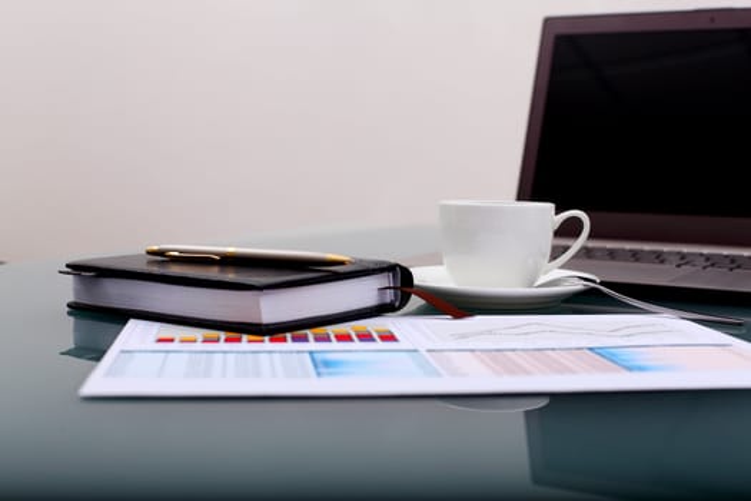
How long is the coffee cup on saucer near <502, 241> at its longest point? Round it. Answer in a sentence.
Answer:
That's around 4 in.
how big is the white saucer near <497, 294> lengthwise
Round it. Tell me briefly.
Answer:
About 5 in, I think.
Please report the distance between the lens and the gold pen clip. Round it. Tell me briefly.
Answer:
About 36 in.
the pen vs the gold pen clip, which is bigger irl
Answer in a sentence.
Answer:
The pen comes out bigger.
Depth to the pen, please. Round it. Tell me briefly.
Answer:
Maybe 35 in.
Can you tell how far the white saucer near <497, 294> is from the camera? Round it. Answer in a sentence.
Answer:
I'd estimate 37 in.
